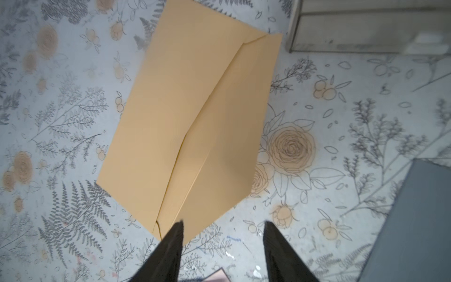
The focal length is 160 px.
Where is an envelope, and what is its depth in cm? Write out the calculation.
Pixel: (179, 166)
Edge pixels: (154, 235), (237, 20)
Apparent size = √((237 − 154)² + (235 − 20)²) = 230 px
Actual size ≈ 22.2 cm
Depth = focal length × actual size / apparent size = 160 × 22.2 / 230 = 15.4 cm
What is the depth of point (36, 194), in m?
0.226
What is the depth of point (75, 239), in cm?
20.9
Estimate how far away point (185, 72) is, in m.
0.159
